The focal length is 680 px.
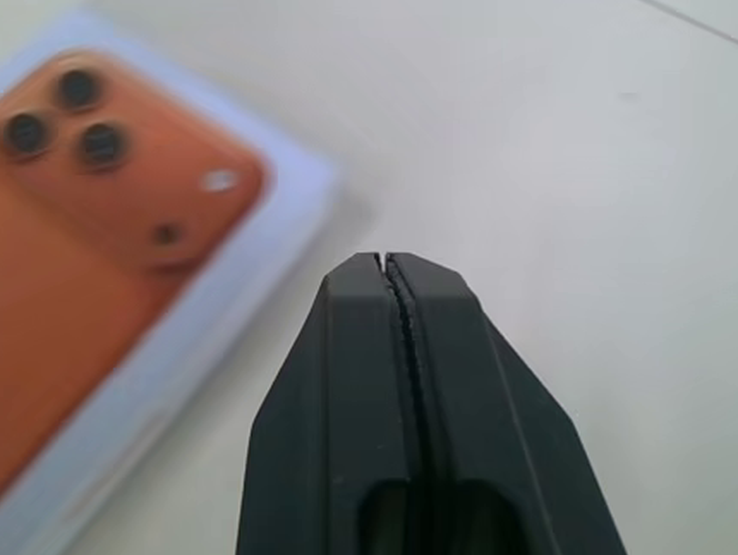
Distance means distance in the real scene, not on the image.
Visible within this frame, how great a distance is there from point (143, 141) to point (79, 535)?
0.315 ft

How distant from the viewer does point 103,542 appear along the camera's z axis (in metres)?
0.152

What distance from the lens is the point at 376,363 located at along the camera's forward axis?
6.9cm

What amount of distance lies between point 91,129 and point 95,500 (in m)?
0.092

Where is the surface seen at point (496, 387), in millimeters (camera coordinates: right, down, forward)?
(12, 11, 68)

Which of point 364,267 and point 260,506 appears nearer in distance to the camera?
point 260,506

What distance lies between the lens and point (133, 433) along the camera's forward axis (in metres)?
0.160

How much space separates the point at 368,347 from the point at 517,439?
0.017 m

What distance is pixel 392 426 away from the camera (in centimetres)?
6.3

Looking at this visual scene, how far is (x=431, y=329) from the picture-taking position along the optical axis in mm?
73

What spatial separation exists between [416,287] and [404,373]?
0.48 inches

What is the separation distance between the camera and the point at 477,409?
6.5 centimetres

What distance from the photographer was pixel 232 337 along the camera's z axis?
0.174 metres

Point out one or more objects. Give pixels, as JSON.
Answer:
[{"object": "white box", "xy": [153, 392]}, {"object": "bare desk", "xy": [644, 250]}]

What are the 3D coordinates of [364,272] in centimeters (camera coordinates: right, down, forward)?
(-0.1, -0.1, 8.4)

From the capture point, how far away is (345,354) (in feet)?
0.227
